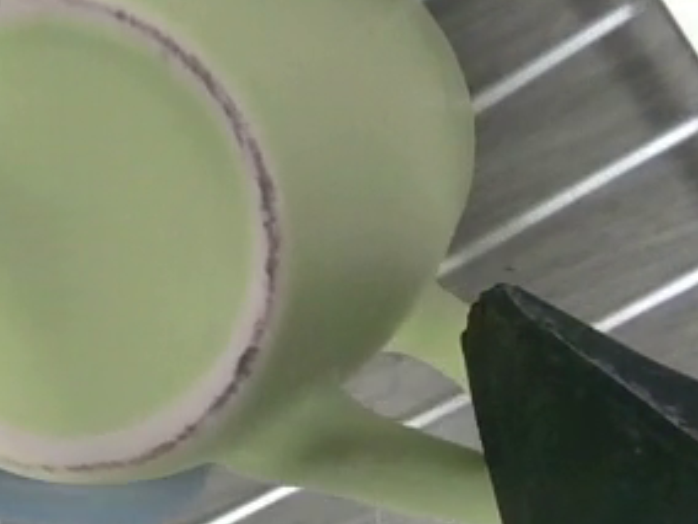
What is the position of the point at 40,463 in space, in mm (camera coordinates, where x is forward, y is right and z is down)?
(119, -35, 23)

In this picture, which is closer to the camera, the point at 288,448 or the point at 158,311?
the point at 158,311

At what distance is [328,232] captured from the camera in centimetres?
12.0

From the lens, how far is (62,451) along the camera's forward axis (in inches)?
4.63

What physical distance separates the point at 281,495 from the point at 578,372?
17.0 cm

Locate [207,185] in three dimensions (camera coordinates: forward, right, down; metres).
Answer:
(0.110, -0.015, -0.008)

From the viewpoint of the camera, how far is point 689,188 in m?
0.24

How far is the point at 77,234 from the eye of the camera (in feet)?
0.38

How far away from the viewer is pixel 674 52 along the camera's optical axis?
239mm

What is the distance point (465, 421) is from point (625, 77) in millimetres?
87

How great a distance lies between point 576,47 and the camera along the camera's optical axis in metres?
0.24

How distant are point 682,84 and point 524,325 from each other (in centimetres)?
12.7

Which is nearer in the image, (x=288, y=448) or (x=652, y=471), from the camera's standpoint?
(x=652, y=471)

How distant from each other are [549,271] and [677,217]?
0.03m

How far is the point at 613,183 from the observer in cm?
24.6

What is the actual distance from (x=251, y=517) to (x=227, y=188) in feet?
0.60

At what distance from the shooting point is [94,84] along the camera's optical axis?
0.11 m

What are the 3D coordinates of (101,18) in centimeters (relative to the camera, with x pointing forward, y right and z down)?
(11.0, -2.6, -2.6)

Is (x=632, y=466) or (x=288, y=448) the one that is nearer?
(x=632, y=466)

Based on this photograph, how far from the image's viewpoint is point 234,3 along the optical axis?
11.9 centimetres
